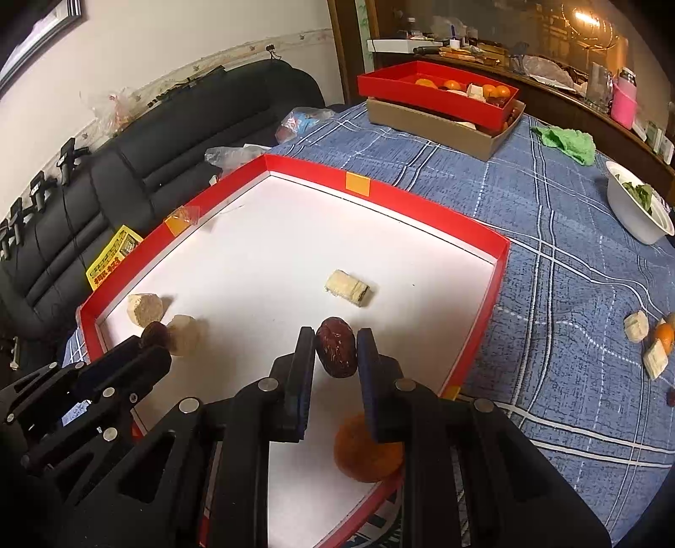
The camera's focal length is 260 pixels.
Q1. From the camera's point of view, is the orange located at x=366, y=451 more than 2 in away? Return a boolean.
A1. True

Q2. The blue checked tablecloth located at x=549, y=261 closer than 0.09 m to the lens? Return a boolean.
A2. False

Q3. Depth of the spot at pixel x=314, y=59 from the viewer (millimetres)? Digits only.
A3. 1067

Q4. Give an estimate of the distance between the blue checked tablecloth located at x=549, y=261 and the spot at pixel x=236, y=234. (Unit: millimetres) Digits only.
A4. 278

